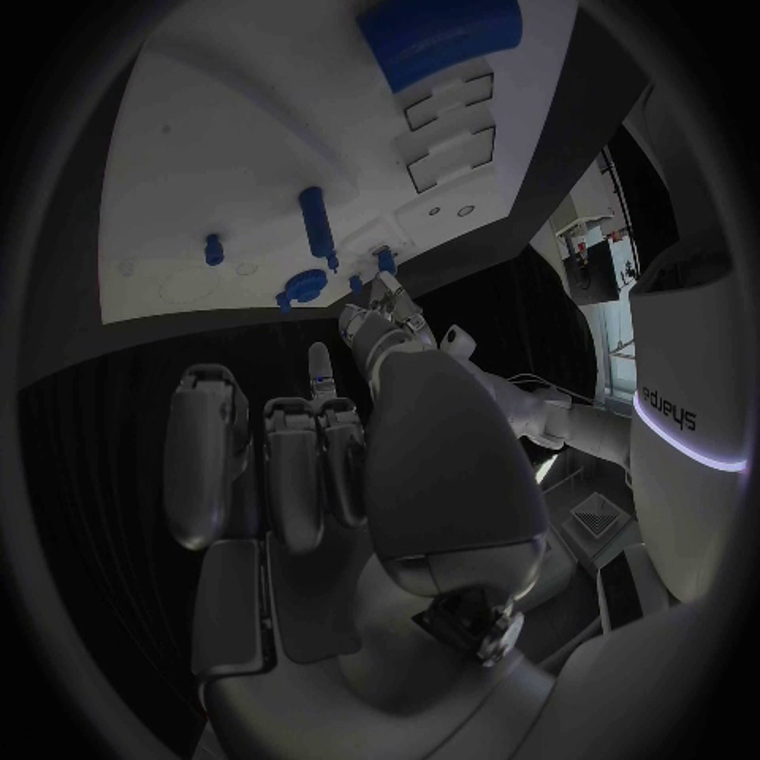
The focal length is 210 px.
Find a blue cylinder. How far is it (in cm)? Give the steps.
Position in the image: (312, 205)
Opposite edges: (309, 189), (325, 259)
Size in the image = sqrt((325 - 309)**2 + (259 - 189)**2) = 72 px
Real size ~ 4.4 cm
Distance = focal length * real size / size in the image = 210 * 4.4 / 72 = 12.8 cm
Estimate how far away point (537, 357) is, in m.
1.234
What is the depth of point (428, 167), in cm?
13.1
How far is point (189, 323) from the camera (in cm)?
23.4
